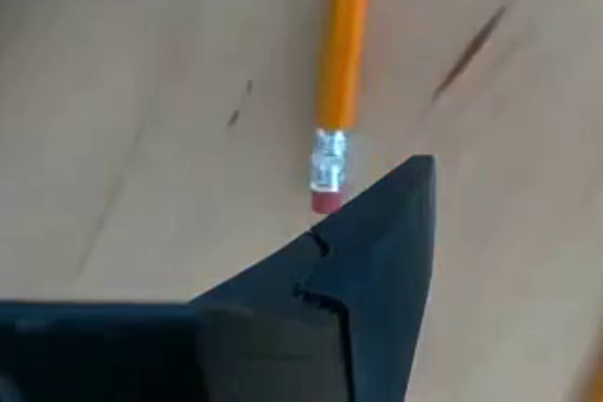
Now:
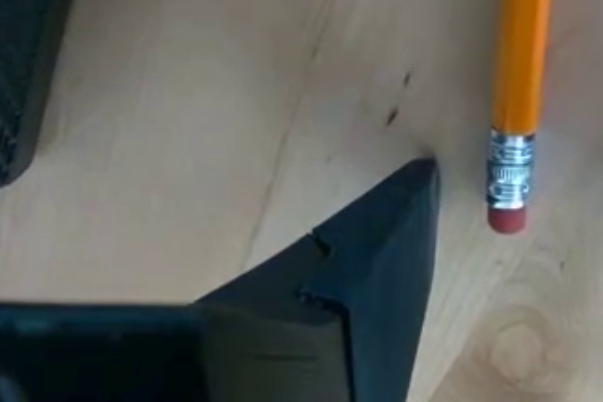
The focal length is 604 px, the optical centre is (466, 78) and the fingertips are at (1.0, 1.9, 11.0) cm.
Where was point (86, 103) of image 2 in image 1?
out of view
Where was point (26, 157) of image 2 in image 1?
out of view
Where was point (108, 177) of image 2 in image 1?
out of view
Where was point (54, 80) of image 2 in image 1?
out of view
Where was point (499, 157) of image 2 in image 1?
[322, 149]
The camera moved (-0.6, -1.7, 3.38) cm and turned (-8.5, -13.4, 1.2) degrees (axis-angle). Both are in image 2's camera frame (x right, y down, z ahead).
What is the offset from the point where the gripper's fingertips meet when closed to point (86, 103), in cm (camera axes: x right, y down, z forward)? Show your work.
Same point in image 1: out of view, so can't triangulate
Depth: about 10.6 cm
Right of the camera = (x - centre x) * depth / focal length = (86 - 466) * 10.6 / 604 = -6.7 cm
Down from the camera = (y - centre y) * depth / focal length = (103 - 78) * 10.6 / 604 = 0.4 cm
From the fingertips = (right, down, depth) - fingertips = (-6.7, 0.4, 10.6) - (1.0, 1.9, 11.0) = (-7.7, -1.5, -0.4) cm
Between the fingers? no
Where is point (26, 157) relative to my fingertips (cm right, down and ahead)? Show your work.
Same point in image 1: out of view, so can't triangulate
Depth: about 10.9 cm
Right of the camera = (x - centre x) * depth / focal length = (26 - 466) * 10.9 / 604 = -7.9 cm
Down from the camera = (y - centre y) * depth / focal length = (157 - 78) * 10.9 / 604 = 1.4 cm
From the fingertips = (right, down, depth) - fingertips = (-7.9, 1.4, 10.9) - (1.0, 1.9, 11.0) = (-8.9, -0.5, -0.1) cm
Between the fingers? no
